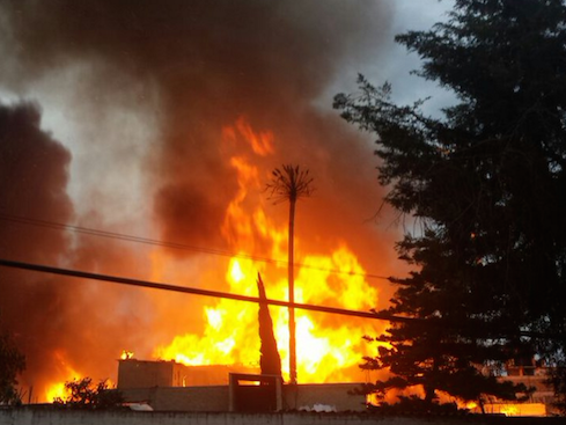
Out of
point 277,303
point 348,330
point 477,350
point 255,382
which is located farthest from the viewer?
point 348,330

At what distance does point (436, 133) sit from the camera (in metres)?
13.8

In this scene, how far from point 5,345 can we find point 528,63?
91.7 ft

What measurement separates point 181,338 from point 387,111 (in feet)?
152

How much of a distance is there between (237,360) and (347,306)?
11.0m

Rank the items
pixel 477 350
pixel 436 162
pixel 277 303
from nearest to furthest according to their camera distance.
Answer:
pixel 277 303 < pixel 436 162 < pixel 477 350

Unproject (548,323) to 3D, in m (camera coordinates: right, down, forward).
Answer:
(6.08, 2.55, 14.75)

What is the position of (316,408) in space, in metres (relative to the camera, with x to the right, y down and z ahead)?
(1.44, 8.48, 27.28)

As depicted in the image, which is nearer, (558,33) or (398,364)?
(558,33)

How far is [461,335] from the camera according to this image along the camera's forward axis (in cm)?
1555

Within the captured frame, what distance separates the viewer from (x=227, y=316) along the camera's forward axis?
174 ft

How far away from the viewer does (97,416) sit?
1213 centimetres

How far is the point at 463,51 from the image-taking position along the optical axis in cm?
1426

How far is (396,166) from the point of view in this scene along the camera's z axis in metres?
14.3

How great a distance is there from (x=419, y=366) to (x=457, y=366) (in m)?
1.56

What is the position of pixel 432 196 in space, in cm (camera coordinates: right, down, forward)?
(306, -33, 1302)

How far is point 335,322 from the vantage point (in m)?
47.3

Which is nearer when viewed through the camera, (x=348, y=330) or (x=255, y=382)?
(x=255, y=382)

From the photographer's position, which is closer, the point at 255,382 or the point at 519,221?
the point at 519,221

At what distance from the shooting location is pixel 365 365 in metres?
25.4

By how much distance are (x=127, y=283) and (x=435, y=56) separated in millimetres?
9676

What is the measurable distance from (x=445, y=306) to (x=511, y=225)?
24.7 feet

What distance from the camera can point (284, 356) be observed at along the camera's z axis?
4460 cm
